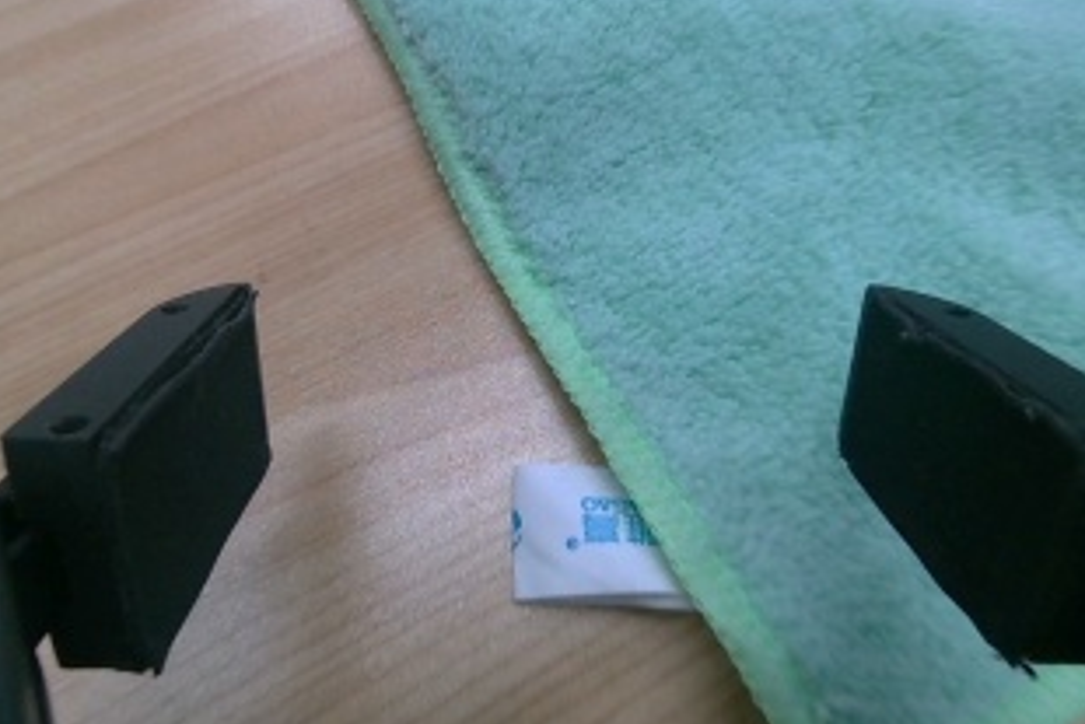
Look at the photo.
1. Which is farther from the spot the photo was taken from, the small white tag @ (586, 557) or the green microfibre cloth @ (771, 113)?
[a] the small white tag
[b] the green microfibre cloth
[b] the green microfibre cloth
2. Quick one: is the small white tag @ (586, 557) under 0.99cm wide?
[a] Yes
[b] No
[b] No
